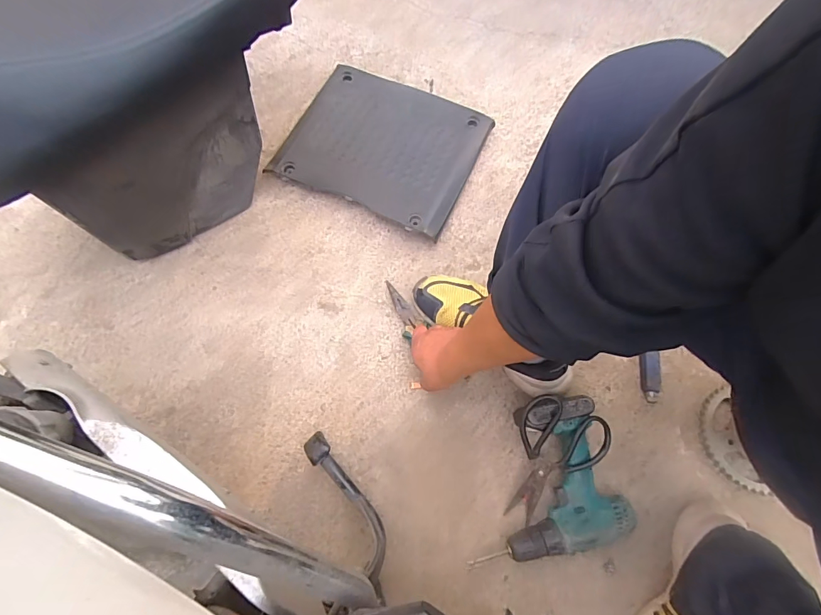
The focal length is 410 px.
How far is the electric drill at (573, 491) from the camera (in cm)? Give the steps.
Opposite edges: (550, 394), (550, 556)
Actual span ≈ 23.1 cm
Span in the image = 556 - 394 = 162 px
Depth = focal length * actual span / span in the image = 410 * 23.1 / 162 = 58.5 cm
